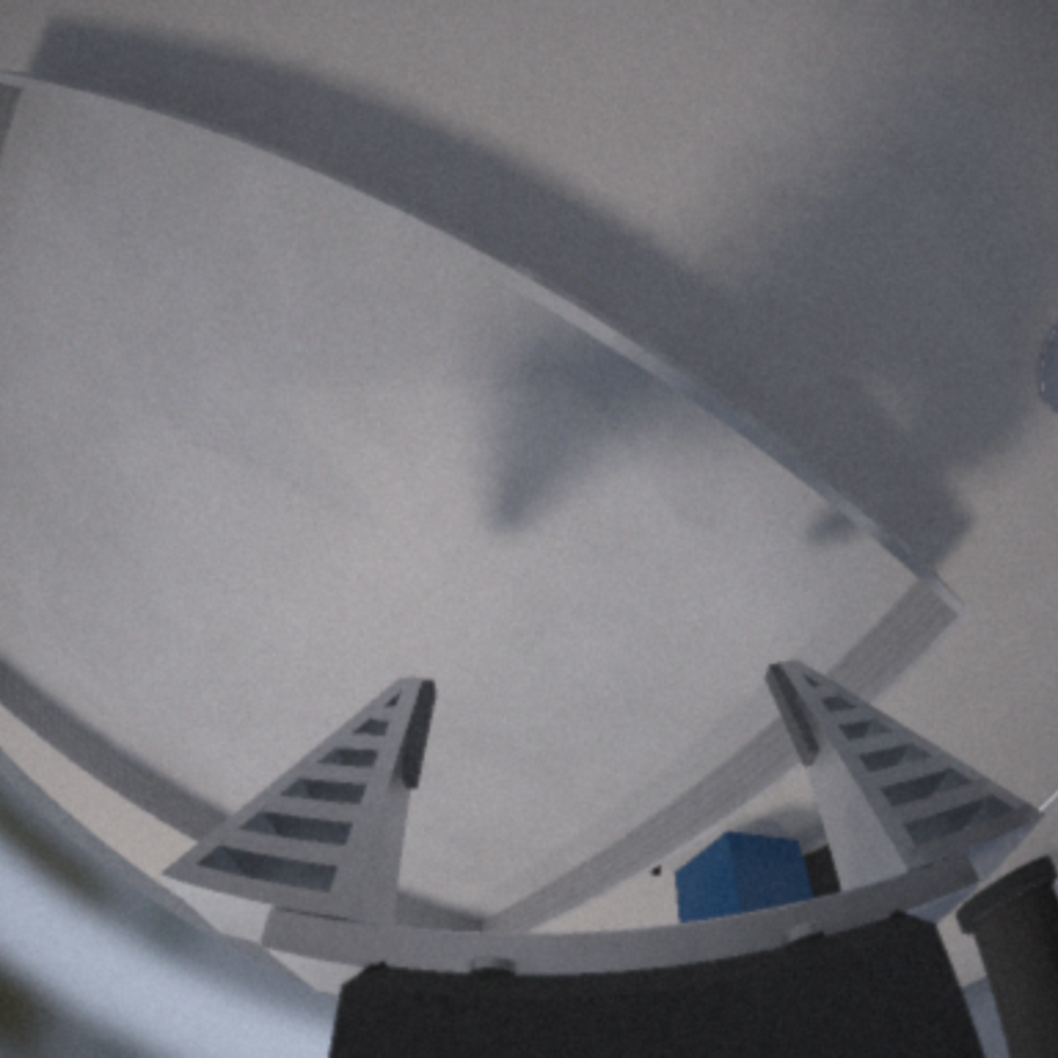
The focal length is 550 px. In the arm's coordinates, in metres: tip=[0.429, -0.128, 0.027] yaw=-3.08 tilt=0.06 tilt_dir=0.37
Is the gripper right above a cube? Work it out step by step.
Cube: pixel (742, 877)
Spot straight below the gripper: (600, 594)
Offset right in the picture ≈ 0.057 m
Offset up in the picture ≈ -0.118 m
Picture right, in the arm's axes = (cos(yaw), sin(yaw)) = (cos(-3.08), sin(-3.08)) = (-0.998, -0.062)
Picture up, in the arm's axes = (-sin(yaw), cos(yaw)) = (0.062, -0.998)
Move = offset right × picture right + offset up × picture up = 0.057 × (-0.998, -0.062) + (-0.118) × (0.062, -0.998) = (-0.064, 0.114) m
Goal = tip + move = (0.429, -0.128) + (-0.064, 0.114) = (0.365, -0.014) m
Length of the move = √((-0.064)² + 0.114²) = 0.131 m
Lined up (within 0.02 m)? 0.131 ≥ 0.02, so no
